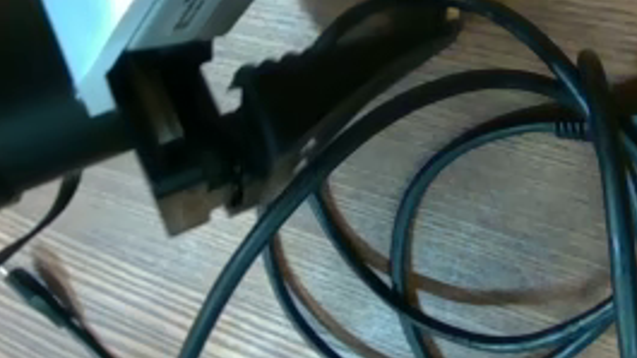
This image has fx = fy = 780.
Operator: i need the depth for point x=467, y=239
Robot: 0.280 m
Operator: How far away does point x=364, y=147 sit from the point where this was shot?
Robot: 0.293 m
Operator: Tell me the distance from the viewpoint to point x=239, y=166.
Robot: 0.203 m
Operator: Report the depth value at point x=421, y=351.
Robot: 0.301 m
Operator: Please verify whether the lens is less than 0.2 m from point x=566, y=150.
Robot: No
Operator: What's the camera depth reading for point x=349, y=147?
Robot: 0.246 m
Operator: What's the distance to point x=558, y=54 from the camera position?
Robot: 0.225 m
